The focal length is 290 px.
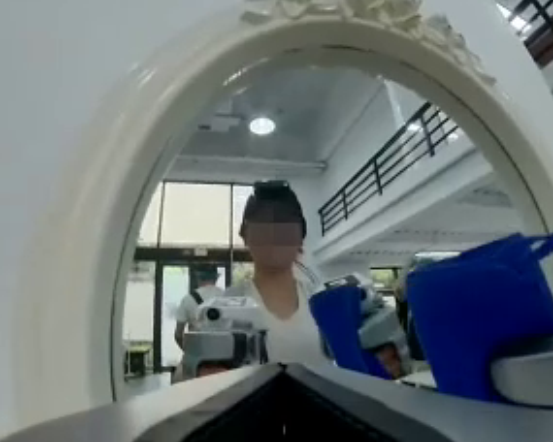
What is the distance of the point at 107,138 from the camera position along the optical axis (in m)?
0.17

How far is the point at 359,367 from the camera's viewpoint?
10.79 inches

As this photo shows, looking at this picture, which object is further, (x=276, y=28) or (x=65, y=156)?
(x=276, y=28)

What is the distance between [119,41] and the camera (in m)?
0.20

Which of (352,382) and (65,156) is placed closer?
(352,382)

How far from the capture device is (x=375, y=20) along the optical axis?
26.3cm

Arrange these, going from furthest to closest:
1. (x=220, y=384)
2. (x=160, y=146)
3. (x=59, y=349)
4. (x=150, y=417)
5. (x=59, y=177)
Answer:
(x=160, y=146) > (x=59, y=177) > (x=59, y=349) > (x=220, y=384) > (x=150, y=417)

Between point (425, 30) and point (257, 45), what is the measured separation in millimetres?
197

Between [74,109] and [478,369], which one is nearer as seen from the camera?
[478,369]

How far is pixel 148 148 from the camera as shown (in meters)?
0.18

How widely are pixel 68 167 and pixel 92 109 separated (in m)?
0.05

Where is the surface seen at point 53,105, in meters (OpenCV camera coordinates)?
(-0.156, -0.081, 0.168)

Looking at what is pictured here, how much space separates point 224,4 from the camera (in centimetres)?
23.0

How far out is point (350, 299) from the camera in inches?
11.59

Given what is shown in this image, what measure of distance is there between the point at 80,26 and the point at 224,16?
0.12 metres

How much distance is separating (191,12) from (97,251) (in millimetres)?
213

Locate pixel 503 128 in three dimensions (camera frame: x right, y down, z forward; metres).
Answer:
(0.268, -0.109, 0.286)

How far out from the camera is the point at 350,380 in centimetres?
9.3

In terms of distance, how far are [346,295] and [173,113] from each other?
0.23 meters

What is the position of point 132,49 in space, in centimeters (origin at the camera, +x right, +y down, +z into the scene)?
(-11.2, -13.4, 19.6)

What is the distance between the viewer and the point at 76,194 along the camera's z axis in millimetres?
151

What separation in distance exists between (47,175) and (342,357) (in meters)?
0.30

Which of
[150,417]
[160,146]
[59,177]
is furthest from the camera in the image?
[160,146]
